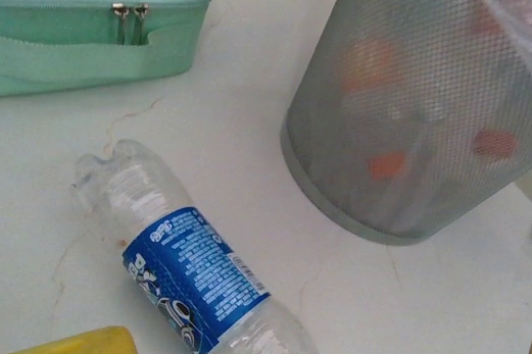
**Question:** Is the gripper's horizontal pixel coordinate larger or smaller than the blue-labelled bottle at <197, 280>'s, when x is measured from the right edge of the camera image?
[A] larger
[B] smaller
**Answer:** B

**Question:** To centre the bin at <427, 127> by extending the frame, which side should I extend, right or left?
[A] left
[B] right
**Answer:** B

**Question:** Camera's-eye view: which sideways move, left or right, would carry the gripper clear of the blue-labelled bottle at <197, 280>?
[A] right
[B] left
**Answer:** A

